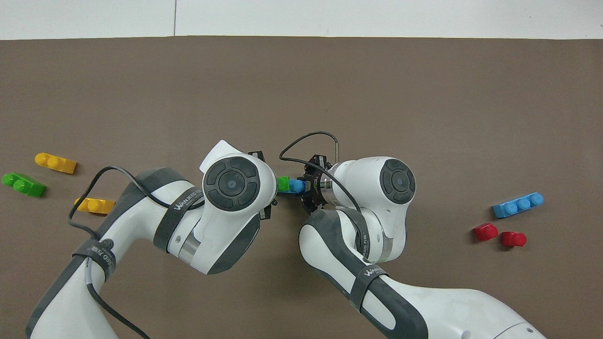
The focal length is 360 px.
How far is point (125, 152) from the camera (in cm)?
87.3
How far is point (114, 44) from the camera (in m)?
0.90
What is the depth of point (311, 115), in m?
0.88
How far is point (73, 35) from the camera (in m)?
0.91
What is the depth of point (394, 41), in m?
0.90
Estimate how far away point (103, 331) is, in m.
0.37
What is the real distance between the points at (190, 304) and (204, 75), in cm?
55.4
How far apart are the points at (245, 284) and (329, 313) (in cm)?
20.7
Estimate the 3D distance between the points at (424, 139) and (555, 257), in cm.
41.5
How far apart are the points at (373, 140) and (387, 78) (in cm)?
16.2
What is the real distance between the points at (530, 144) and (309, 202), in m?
0.56
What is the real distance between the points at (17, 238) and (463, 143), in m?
1.10
